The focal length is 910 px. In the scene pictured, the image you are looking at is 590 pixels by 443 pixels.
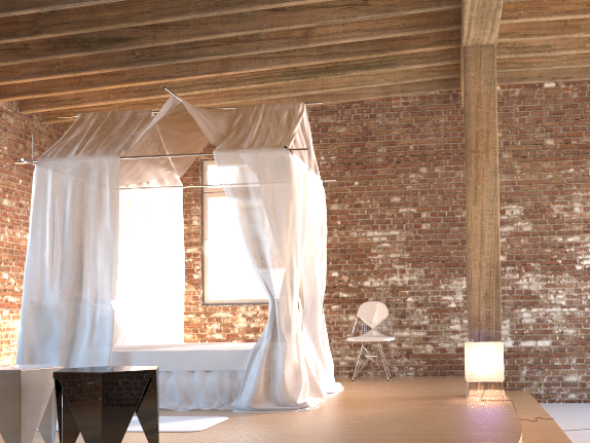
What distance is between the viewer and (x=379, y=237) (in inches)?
424

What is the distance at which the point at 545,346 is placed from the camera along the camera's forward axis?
1031 cm

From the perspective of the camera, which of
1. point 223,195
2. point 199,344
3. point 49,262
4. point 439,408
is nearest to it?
point 439,408

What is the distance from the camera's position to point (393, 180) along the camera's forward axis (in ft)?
35.4

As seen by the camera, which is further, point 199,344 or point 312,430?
point 199,344

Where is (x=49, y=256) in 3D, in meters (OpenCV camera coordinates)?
(-2.05, 0.30, 7.60)

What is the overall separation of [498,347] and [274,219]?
2.15m

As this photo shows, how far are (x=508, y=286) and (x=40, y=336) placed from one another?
542cm

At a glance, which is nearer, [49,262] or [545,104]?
[49,262]

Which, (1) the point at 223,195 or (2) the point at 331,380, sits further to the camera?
(1) the point at 223,195

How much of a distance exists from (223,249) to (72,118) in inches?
93.4

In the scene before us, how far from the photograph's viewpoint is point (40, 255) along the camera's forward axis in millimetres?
7629

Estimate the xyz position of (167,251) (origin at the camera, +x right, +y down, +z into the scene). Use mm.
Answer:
(-1321, 313, 9394)

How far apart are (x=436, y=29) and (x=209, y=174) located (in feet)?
12.7

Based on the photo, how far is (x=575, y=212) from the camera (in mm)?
10397

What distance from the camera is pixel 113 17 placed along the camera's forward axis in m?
7.75

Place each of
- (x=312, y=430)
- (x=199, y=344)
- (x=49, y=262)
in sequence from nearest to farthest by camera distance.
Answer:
1. (x=312, y=430)
2. (x=49, y=262)
3. (x=199, y=344)

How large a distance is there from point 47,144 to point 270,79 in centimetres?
303

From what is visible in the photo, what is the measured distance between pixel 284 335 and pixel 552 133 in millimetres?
4868

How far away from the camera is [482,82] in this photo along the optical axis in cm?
810

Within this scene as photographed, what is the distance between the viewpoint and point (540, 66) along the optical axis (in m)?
9.99

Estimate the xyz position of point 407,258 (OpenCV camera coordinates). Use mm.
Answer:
(1331, 440, 10674)

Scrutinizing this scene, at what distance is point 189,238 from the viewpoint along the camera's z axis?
11.2 m
